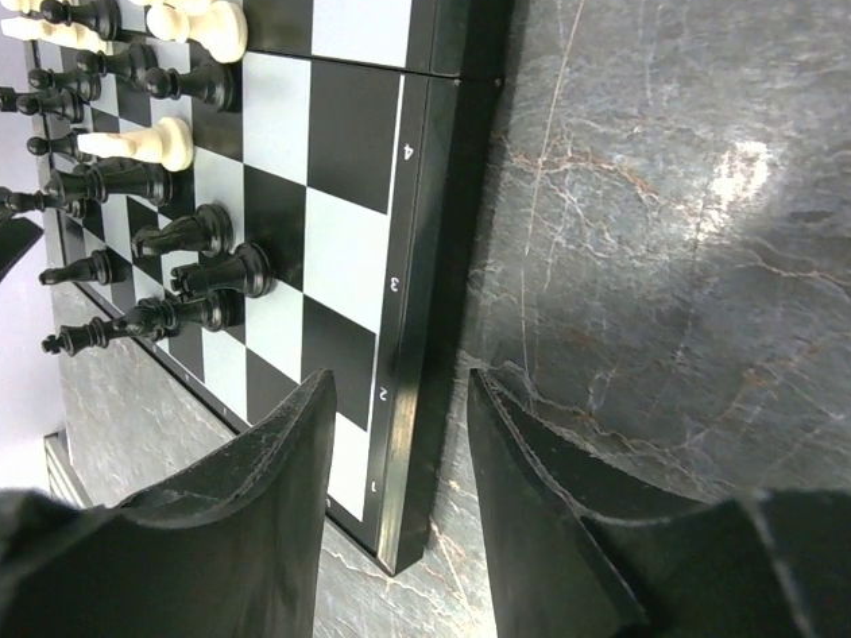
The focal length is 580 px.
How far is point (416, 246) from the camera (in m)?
0.135
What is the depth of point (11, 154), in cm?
42.5
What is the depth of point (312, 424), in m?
0.108
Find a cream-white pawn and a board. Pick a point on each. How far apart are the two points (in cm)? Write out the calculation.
Cream-white pawn: pixel (219, 27), depth ≈ 15.7 cm
Board: pixel (345, 158), depth ≈ 14.4 cm
Offset in the image plane ≈ 5.3 cm
Depth offset = 15.7 − 14.4 = 1.3 cm
Distance = √(offset in the image plane² + depth offset²) = √(5.3² + 1.3²) = 5.5 cm
